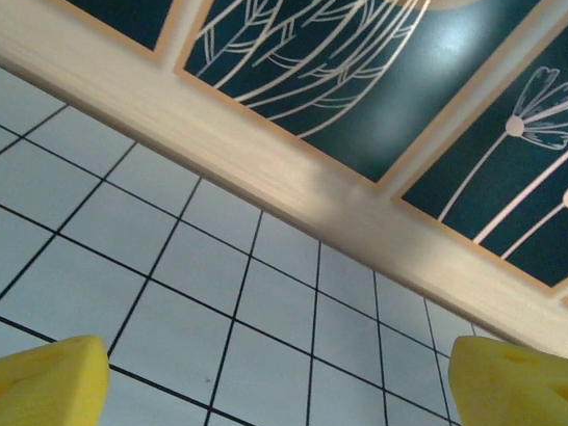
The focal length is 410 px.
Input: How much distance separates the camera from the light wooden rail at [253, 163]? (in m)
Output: About 0.587 metres.
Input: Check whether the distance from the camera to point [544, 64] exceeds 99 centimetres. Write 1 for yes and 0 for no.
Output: 0
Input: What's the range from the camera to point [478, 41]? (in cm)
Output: About 47.0 centimetres.
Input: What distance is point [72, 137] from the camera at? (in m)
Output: About 0.495 metres.
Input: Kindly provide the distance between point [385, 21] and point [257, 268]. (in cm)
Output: About 32.7 centimetres.
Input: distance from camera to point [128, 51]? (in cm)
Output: About 51.3 centimetres.
